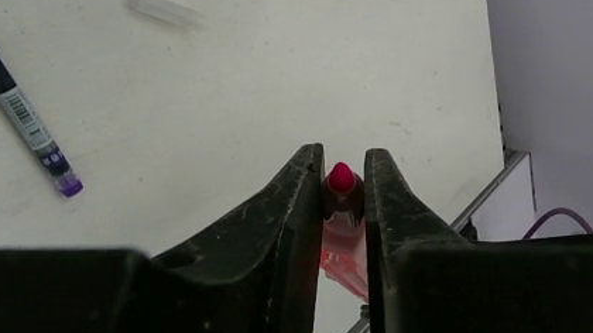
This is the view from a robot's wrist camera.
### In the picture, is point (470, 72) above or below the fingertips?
Above.

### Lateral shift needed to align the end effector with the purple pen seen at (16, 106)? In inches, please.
5.8 left

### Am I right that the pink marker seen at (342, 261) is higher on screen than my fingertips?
Nope.

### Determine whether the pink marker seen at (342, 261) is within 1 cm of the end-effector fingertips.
Nope.

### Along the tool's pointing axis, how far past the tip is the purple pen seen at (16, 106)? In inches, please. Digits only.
2.6

